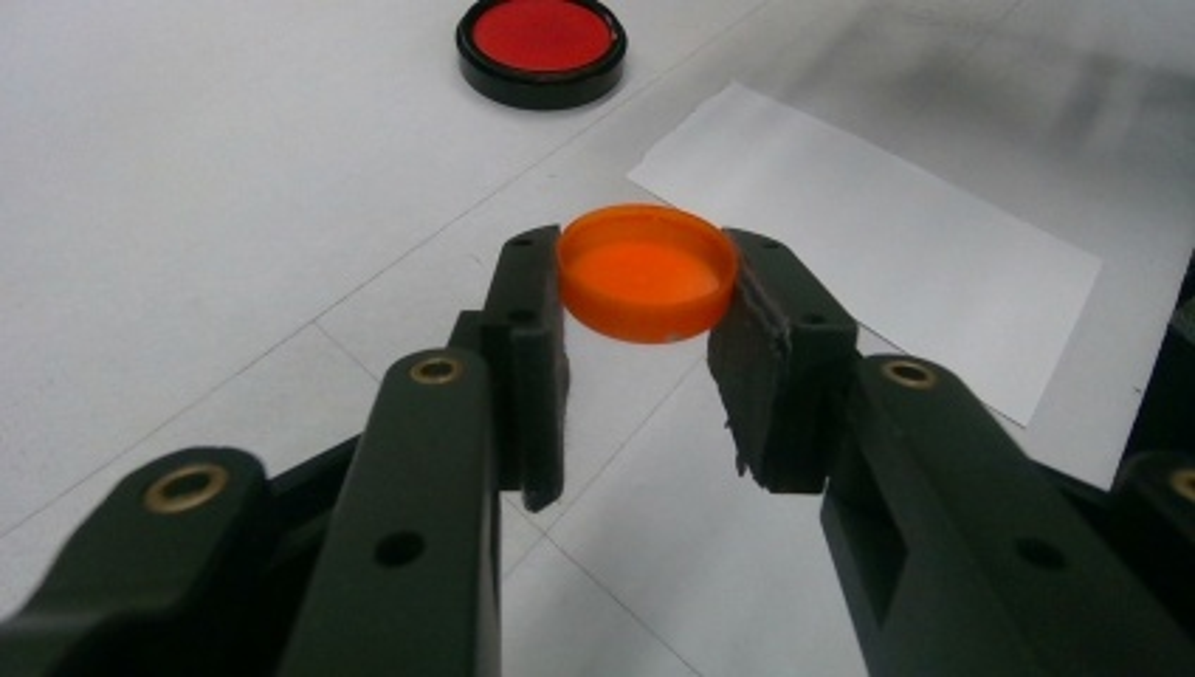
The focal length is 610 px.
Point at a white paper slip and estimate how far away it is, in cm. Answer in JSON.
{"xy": [959, 283], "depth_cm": 20.6}
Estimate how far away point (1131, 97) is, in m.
0.28
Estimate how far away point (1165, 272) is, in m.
0.22
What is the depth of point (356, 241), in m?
0.20
